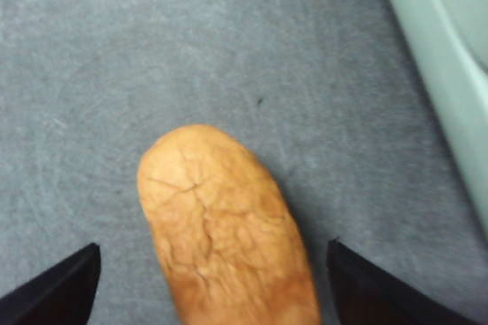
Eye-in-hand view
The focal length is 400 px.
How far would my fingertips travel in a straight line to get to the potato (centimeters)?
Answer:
0.8
